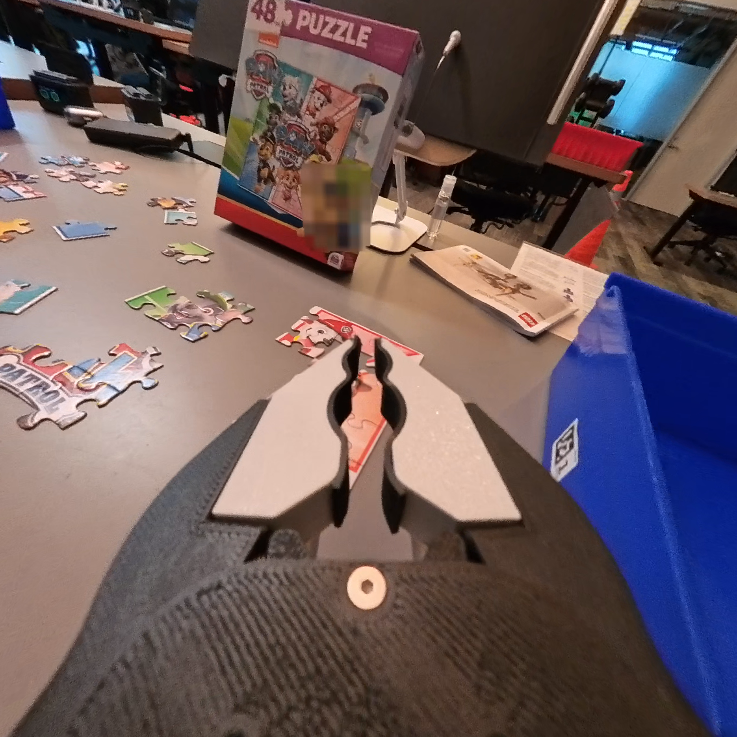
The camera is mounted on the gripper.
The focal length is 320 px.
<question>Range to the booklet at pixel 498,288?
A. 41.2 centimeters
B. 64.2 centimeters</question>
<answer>A</answer>
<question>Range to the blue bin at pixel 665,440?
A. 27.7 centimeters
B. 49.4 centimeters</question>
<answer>A</answer>
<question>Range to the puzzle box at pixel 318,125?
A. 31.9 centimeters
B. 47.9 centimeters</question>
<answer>A</answer>
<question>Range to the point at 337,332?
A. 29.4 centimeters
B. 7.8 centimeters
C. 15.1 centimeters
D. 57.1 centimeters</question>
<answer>A</answer>
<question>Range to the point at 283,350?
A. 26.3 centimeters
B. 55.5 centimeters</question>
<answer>A</answer>
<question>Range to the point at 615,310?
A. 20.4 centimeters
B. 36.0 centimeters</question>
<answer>A</answer>
